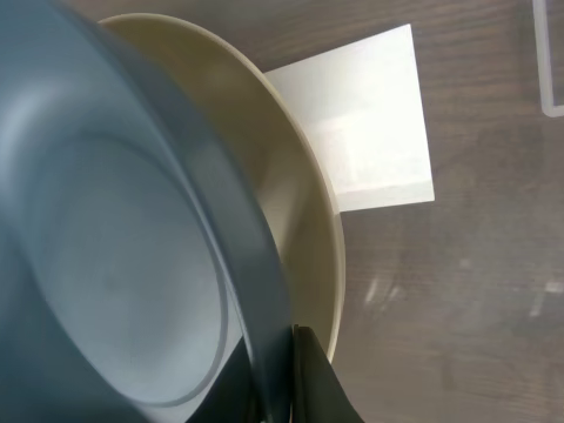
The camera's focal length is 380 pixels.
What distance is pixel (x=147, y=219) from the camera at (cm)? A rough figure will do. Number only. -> 13
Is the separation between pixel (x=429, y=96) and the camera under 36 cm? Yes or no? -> yes
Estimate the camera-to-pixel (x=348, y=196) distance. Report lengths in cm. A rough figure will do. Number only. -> 18
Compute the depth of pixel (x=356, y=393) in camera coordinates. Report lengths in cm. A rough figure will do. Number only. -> 19
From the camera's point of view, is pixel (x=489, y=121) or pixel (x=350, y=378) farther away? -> pixel (x=350, y=378)
